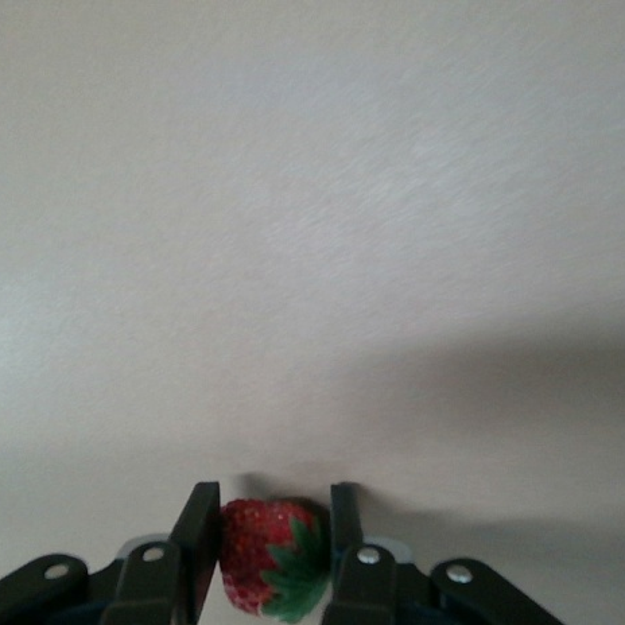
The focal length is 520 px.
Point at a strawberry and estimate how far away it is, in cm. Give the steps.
Pixel: (270, 556)
Edges: (275, 499), (275, 618)
Span in the image = 618 − 499 = 119 px
Real span ≈ 3.2 cm
Depth = focal length × real span / span in the image = 520 × 3.2 / 119 = 14.0 cm
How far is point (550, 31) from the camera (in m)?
0.123
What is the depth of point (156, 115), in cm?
16.3
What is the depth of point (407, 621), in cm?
10.5
